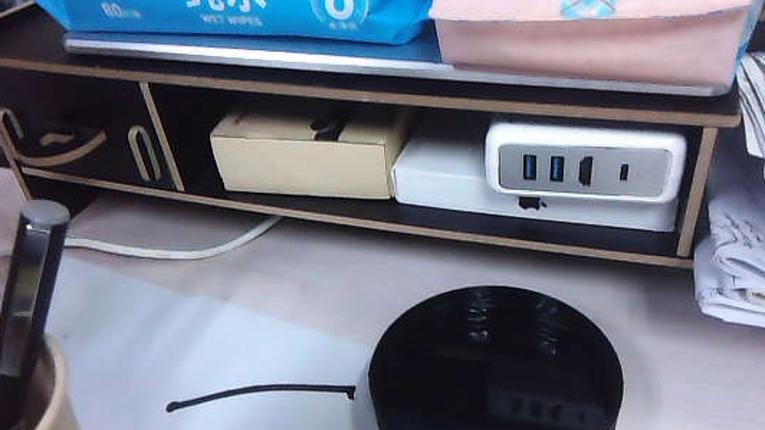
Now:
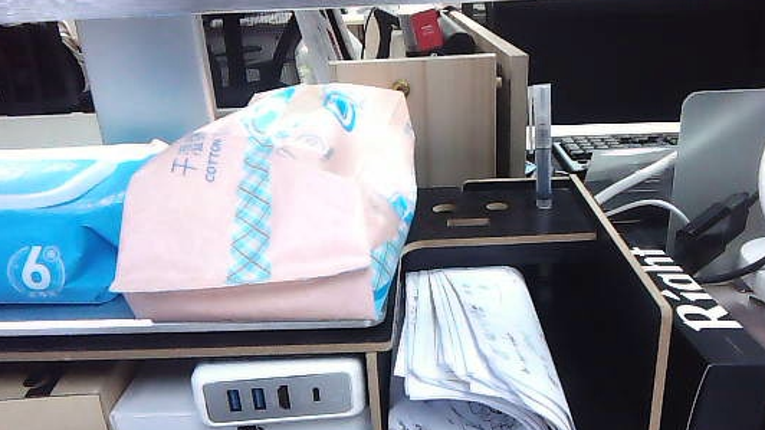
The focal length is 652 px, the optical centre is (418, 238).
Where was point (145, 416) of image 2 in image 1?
[427, 174]
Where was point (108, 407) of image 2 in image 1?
[390, 161]
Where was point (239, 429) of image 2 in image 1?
[522, 202]
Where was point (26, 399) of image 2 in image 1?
[314, 141]
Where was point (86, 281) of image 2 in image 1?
[387, 15]
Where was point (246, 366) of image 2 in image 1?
[551, 128]
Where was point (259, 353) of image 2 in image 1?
[571, 114]
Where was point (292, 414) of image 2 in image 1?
[590, 192]
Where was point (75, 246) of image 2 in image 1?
out of view
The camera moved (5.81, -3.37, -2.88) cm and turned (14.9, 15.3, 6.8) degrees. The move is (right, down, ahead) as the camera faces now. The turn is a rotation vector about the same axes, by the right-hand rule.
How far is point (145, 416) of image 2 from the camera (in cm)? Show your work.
Match in image 1: (427, 174)
Lens distortion: small
Corrected for the turn = (427, 174) rotated by (-14.9, -15.3, -6.8) degrees = (250, 356)
Disparity in x = 250 - 145 = 105 px
Pixels from centre = 250 - 418 = -168 px
Depth = (focal length * move right - pixels from centre * move ahead) / disparity = (652 * 5.81 - (-168) * (-2.88)) / 105 = (3788.12 - 483.84) / 105 = 3304.28 / 105 = 31.5 cm
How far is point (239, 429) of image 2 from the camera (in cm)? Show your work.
Match in image 1: (522, 202)
Lens distortion: small
Corrected for the turn = (522, 202) rotated by (-14.9, -15.3, -6.8) degrees = (352, 372)
Disparity in x = 352 - 239 = 113 px
Pixels from centre = 352 - 418 = -66 px
Depth = (focal length * move right - pixels from centre * move ahead) / disparity = (652 * 5.81 - (-66) * (-2.88)) / 113 = (3788.12 - 190.08) / 113 = 3598.04 / 113 = 31.8 cm
